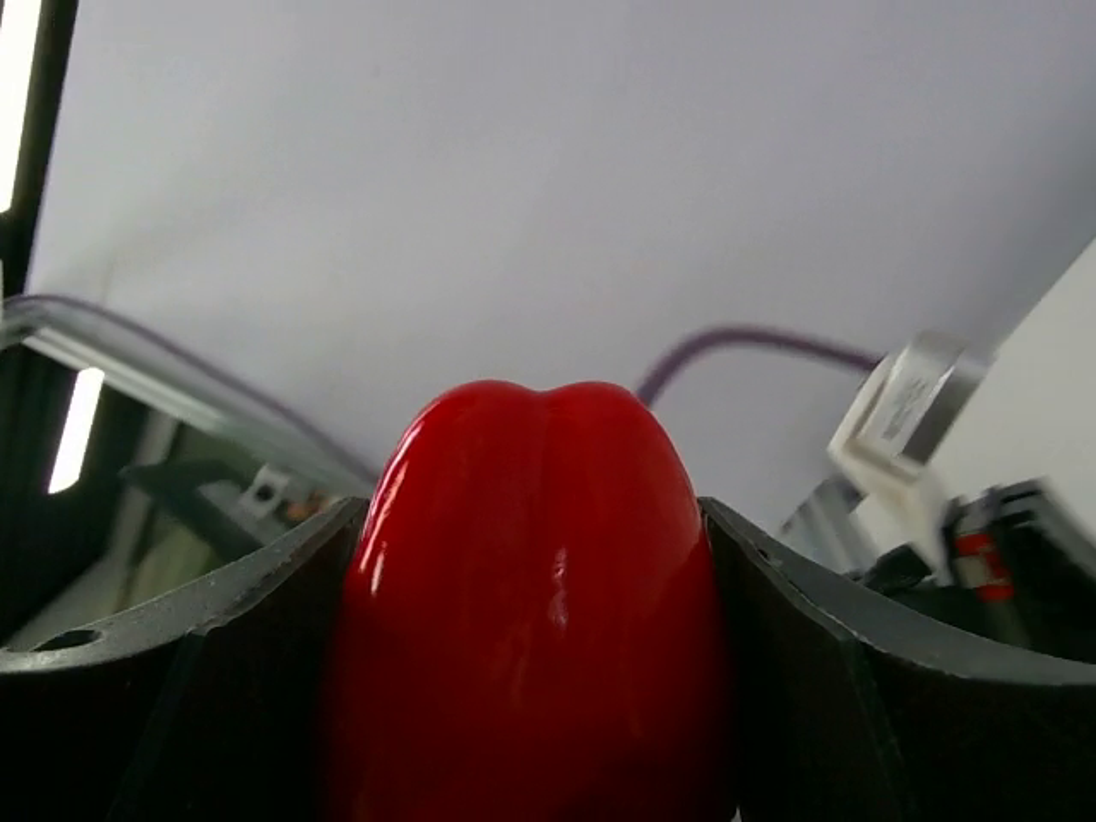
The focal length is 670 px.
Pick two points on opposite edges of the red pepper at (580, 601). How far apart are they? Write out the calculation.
True size ≈ 6.2 cm
Opposite edges: (343, 601), (716, 601)
Size in the image = 716 - 343 = 373 px
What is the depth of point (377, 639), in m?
0.097
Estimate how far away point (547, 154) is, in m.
0.667
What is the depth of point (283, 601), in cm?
9.5
